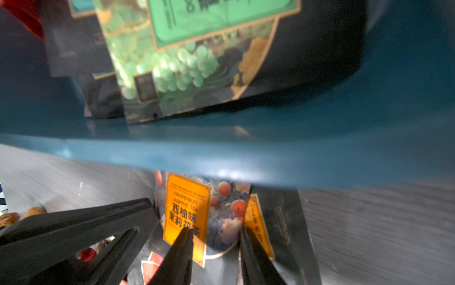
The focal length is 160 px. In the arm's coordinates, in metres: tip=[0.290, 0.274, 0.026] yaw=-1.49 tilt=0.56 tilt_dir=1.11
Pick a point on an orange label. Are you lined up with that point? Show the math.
Orange label: at (188, 195)
Spot straight below the gripper: (222, 234)
Error right in the image ≈ -0.020 m
Error up in the image ≈ 0.021 m
Image right, in the arm's axes = (cos(yaw), sin(yaw)) = (cos(-1.49), sin(-1.49)) = (0.081, -0.997)
Image up, in the arm's axes = (-sin(yaw), cos(yaw)) = (0.997, 0.081)
Move = error right · image right + error up · image up = -0.020 · (0.081, -0.997) + 0.021 · (0.997, 0.081) = (0.019, 0.022) m
New position = tip + move = (0.290, 0.274) + (0.019, 0.022) = (0.309, 0.296) m
Distance to move = √(0.019² + 0.022²) = 0.029 m
Lined up (within 0.02 m)? 0.029 ≥ 0.02, so no
